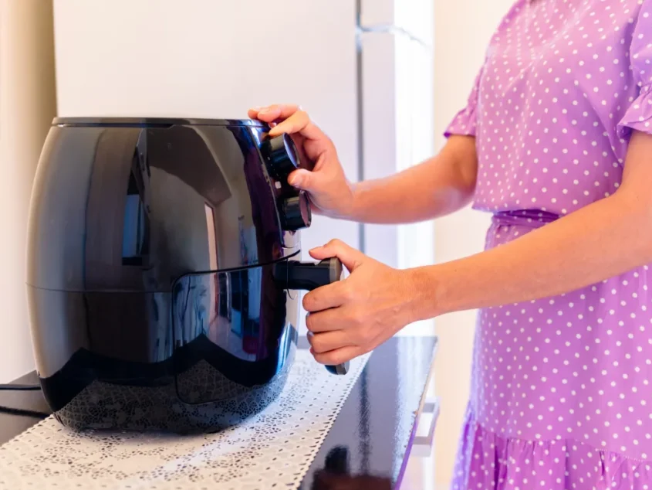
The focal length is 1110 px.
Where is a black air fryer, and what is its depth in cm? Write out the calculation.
Location: (165, 272)
Endpoints: (151, 429), (179, 120)
Size in pixels = √((179 − 151)² + (429 − 120)²) = 310 px
True size ≈ 31.0 cm
Distance = focal length × true size / size in pixels = 1110 × 31.0 / 310 = 111.0 cm
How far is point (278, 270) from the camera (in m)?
1.157
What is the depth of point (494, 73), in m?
1.422
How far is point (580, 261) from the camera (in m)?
1.193
